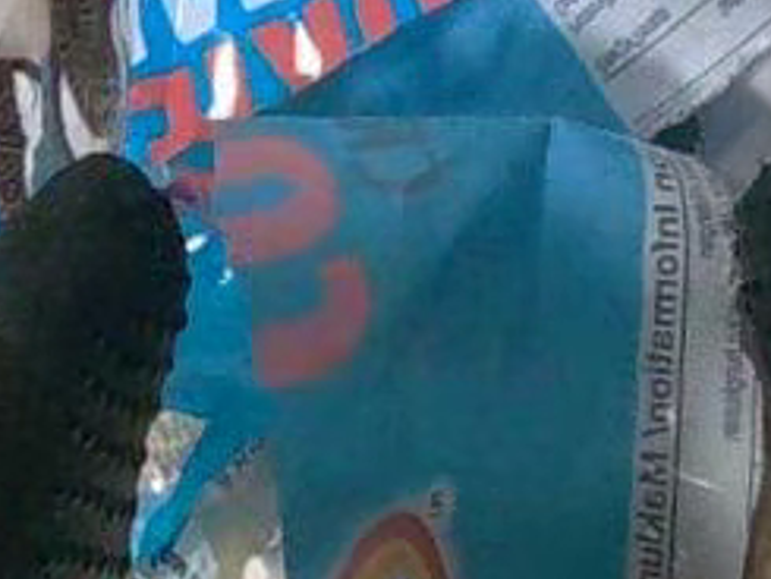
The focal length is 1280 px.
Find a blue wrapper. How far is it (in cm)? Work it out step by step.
Pixel: (416, 165)
Edge pixels: (275, 500), (753, 500)
Size in pixels = 753 - 275 = 478 px
True size ≈ 3.9 cm
Depth = focal length · true size / size in pixels = 1280 · 3.9 / 478 = 10.4 cm
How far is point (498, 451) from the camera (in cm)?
10.5
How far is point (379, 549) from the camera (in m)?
0.104
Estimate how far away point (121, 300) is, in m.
0.091
